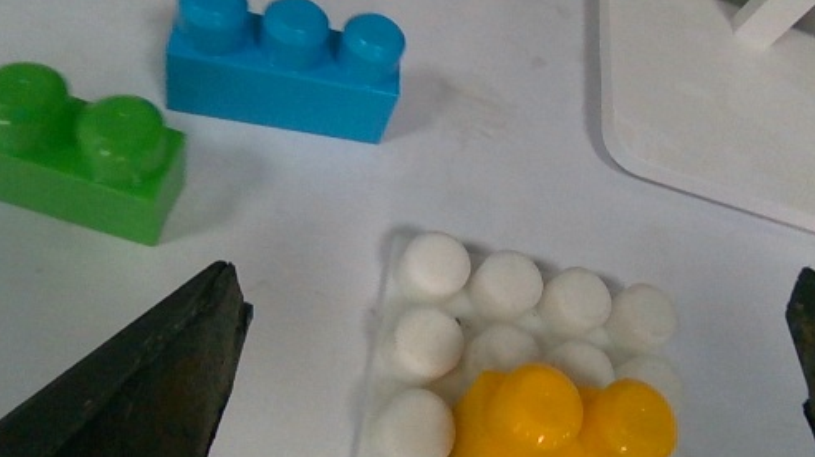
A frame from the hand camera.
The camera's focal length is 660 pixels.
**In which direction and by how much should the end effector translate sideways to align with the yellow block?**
18 mm right.

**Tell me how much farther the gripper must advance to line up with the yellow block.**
46 mm.

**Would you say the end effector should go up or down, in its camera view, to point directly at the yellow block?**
Down.

